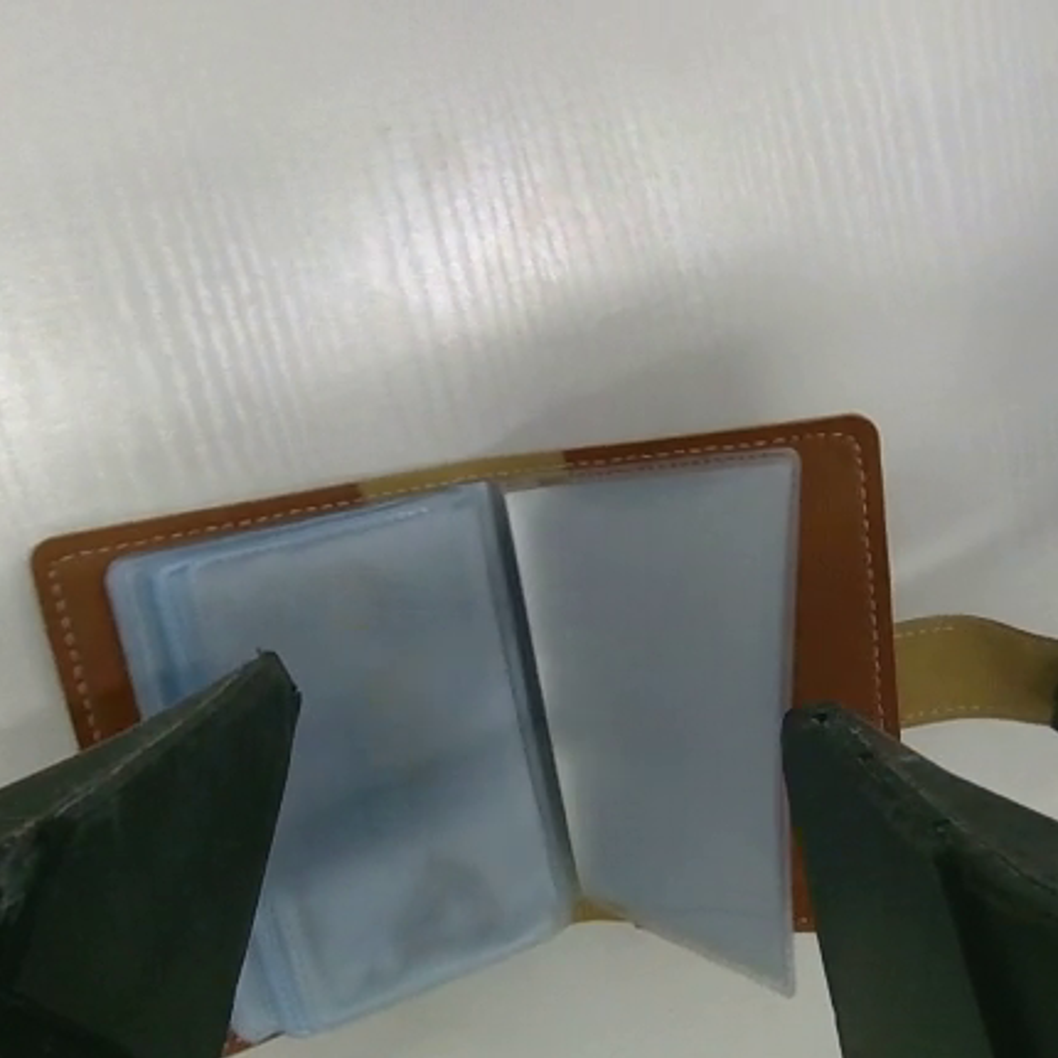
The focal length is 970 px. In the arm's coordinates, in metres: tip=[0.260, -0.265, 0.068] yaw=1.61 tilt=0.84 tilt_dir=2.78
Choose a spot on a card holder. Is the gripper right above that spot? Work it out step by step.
Card holder: at (547, 653)
Where the gripper would land: (454, 676)
Offset right in the image ≈ 0.018 m
Offset up in the image ≈ 0.003 m
Image right, in the arm's axes = (cos(yaw), sin(yaw)) = (cos(1.61), sin(1.61)) = (-0.039, 0.999)
Image up, in the arm's axes = (-sin(yaw), cos(yaw)) = (-0.999, -0.039)
Move = offset right × image right + offset up × image up = 0.018 × (-0.039, 0.999) + 0.003 × (-0.999, -0.039) = (-0.004, 0.018) m
New position = tip + move = (0.260, -0.265) + (-0.004, 0.018) = (0.256, -0.247) m
Length of the move = √((-0.004)² + 0.018²) = 0.018 m
Lined up (within 0.02 m)? 0.018 < 0.02, so yes
